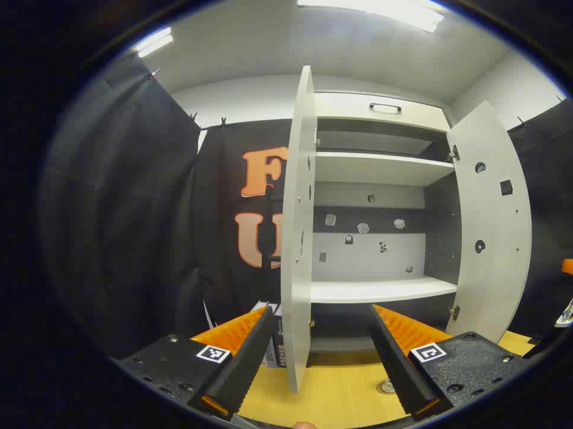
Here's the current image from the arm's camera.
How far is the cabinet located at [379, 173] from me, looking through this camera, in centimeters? Roughly 60.4 cm from the viewpoint.
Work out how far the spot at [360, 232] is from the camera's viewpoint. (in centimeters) Approximately 72.6 cm.
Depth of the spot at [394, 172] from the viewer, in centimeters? That's 57.9 cm.
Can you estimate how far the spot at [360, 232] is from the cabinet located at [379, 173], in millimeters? Somewhere around 284 mm.
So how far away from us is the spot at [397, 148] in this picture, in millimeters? Its depth is about 692 mm.
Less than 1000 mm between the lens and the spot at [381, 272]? yes
